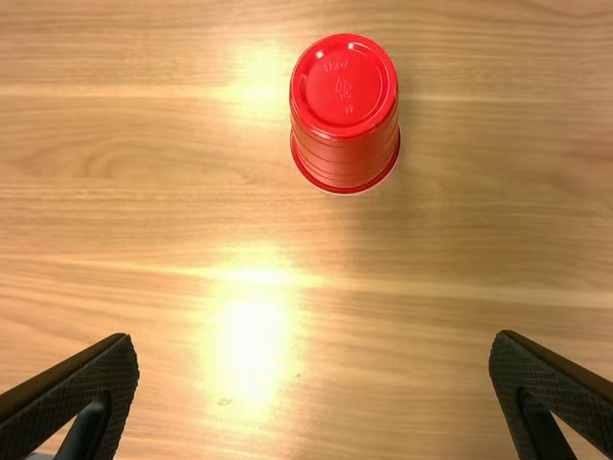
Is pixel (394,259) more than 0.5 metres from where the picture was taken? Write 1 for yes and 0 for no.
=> 0
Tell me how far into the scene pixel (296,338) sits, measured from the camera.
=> Around 0.324 metres.
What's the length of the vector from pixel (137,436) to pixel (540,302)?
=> Around 0.368 metres.
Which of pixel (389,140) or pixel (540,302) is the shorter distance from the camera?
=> I'd say pixel (389,140).
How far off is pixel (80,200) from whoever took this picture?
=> I'd say 0.349 metres.
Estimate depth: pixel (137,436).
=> Maybe 0.334 metres.
